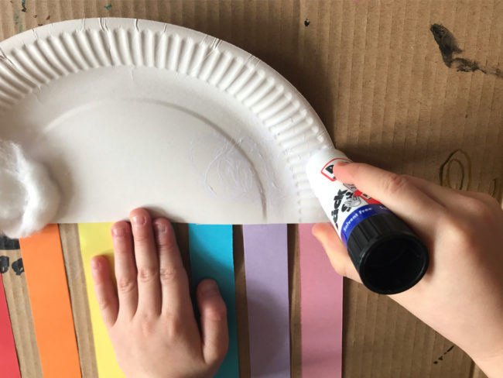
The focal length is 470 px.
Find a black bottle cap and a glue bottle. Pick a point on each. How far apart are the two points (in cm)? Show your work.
Black bottle cap: pixel (387, 254), depth ≈ 22.2 cm
Glue bottle: pixel (368, 230), depth ≈ 20.7 cm
Offset in the image plane ≈ 1.8 cm
Depth offset = 22.2 - 20.7 = 1.5 cm
Distance = √(offset in the image plane² + depth offset²) = √(1.8² + 1.5²) = 2.3 cm
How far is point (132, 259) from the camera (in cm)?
30.6
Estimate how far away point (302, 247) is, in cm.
31.0
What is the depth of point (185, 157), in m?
0.29
